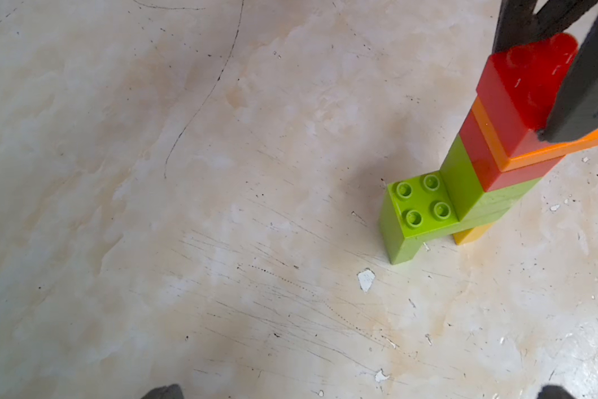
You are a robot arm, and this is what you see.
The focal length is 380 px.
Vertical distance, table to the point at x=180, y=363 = 0 centimetres
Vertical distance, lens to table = 25 centimetres
